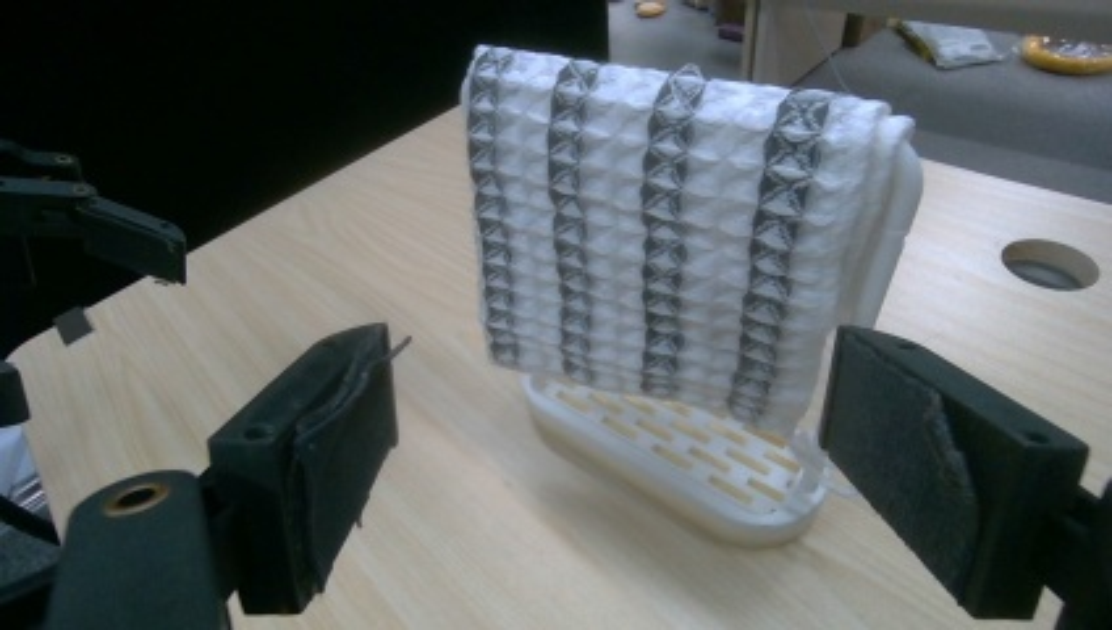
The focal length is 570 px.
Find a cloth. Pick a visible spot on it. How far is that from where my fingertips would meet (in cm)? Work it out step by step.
Where the fingertips would meet: pixel (600, 348), depth ≈ 11.2 cm
Cloth: pixel (680, 192), depth ≈ 17.1 cm
Ahead = object depth − fingertip depth = 17.1 − 11.2 = 5.9 cm
Right of the fingertips ≈ 2.9 cm
Down from the fingertips ≈ -4.3 cm
Straight-line distance = √(ahead² + right² + down²) = √(5.9² + 2.9² + (-4.3)²) = 7.9 cm
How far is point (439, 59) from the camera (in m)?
1.344
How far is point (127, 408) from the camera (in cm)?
37.8
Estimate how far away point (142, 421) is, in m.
0.368
